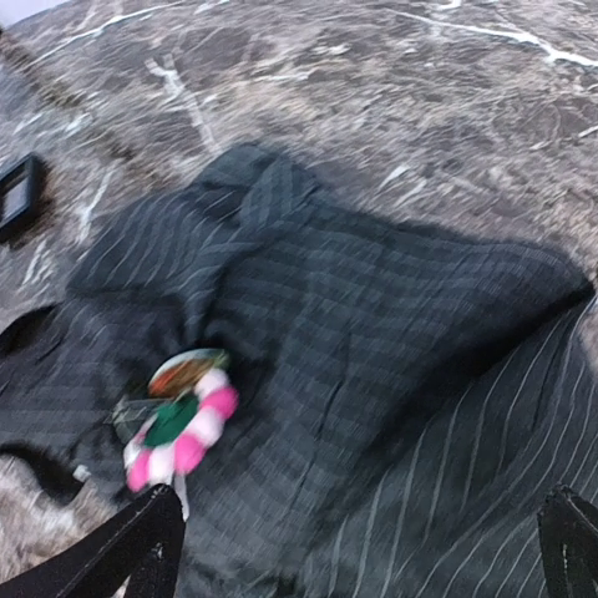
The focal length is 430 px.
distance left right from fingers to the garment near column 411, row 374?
right by 0.018 metres

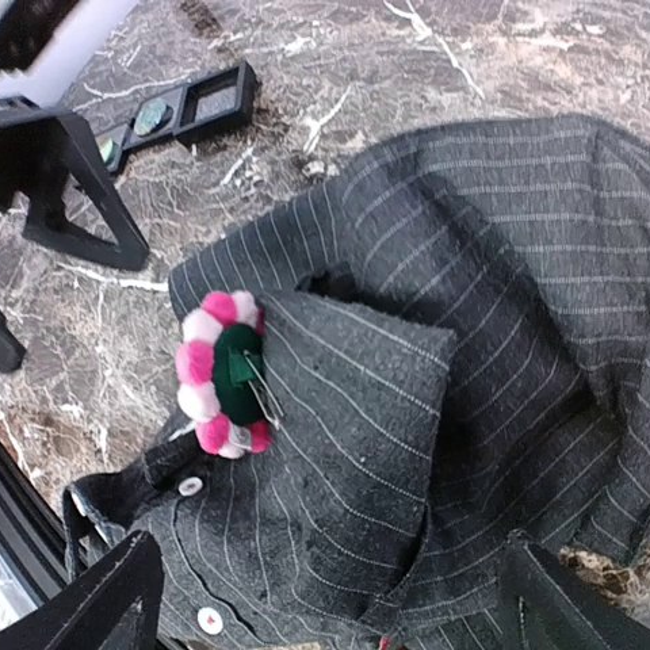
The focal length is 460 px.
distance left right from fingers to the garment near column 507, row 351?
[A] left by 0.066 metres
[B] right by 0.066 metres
[B]

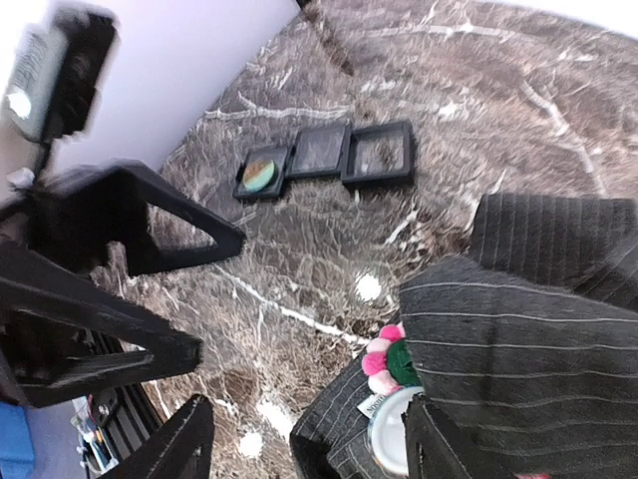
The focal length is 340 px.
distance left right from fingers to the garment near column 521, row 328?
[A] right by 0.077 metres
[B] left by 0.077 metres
[A]

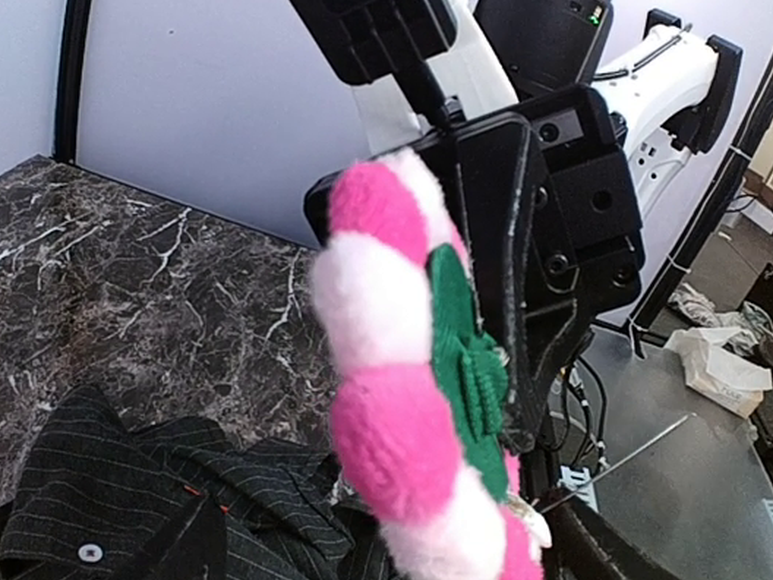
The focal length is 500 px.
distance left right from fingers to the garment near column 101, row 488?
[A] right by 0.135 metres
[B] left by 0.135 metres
[B]

